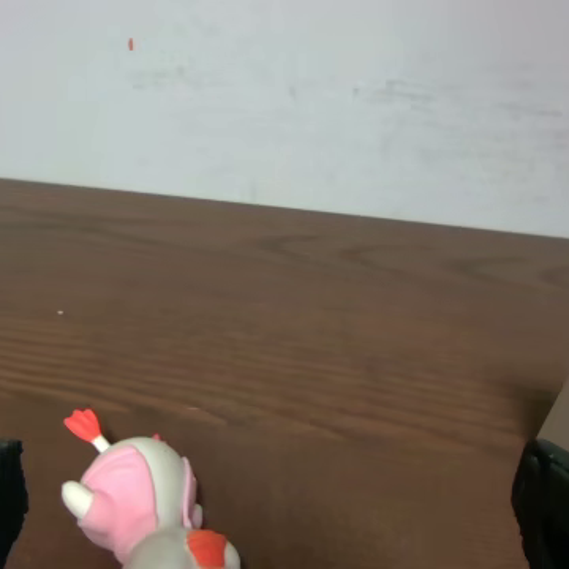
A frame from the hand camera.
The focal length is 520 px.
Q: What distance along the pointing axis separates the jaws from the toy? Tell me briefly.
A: 8.4 centimetres.
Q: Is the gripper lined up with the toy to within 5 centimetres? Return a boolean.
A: False
